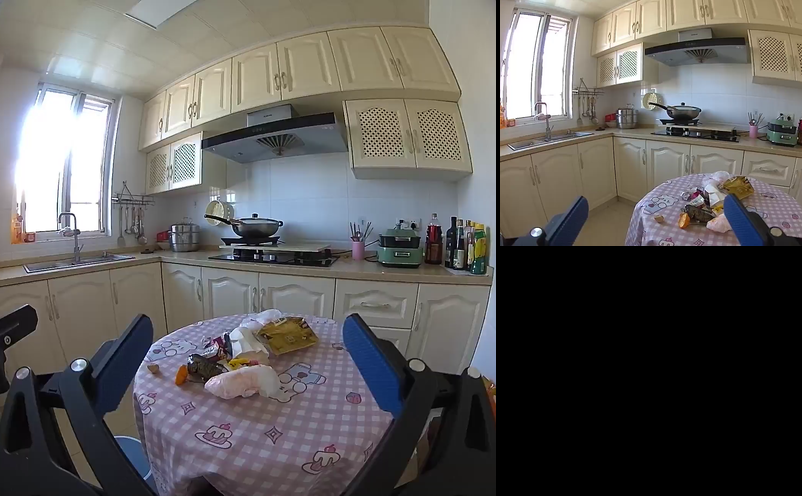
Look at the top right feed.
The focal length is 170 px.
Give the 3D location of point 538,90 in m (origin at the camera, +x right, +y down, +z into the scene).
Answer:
(-1.261, -0.413, 1.569)

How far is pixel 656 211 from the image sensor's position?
1.492 feet

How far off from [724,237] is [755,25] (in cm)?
152.2

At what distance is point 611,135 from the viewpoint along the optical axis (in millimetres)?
1675

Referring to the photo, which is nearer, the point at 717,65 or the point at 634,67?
the point at 717,65

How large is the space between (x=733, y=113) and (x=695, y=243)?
151.9cm

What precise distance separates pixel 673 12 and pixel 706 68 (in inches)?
27.77

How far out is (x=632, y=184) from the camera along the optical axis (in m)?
1.610

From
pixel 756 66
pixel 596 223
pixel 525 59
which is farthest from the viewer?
pixel 525 59

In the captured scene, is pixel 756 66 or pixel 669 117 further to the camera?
pixel 669 117

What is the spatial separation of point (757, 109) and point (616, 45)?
168.7 cm

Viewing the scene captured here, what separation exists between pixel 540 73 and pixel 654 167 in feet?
5.375

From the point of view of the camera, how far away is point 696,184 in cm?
64.5

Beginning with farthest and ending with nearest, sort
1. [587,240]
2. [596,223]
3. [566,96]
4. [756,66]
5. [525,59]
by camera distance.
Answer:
[566,96] > [525,59] > [596,223] > [756,66] > [587,240]

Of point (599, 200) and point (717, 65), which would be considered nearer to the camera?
point (599, 200)

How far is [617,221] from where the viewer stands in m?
1.373

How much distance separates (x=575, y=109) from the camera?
6.321ft

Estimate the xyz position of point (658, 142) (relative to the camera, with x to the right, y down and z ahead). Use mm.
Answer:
(66, 164, 1405)

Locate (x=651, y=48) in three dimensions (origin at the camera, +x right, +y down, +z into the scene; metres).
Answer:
(0.004, -0.709, 1.476)

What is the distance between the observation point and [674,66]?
1912 mm

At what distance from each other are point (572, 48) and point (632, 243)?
217.5 cm

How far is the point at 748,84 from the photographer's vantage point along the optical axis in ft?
4.834

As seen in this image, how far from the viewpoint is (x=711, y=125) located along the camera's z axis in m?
1.443
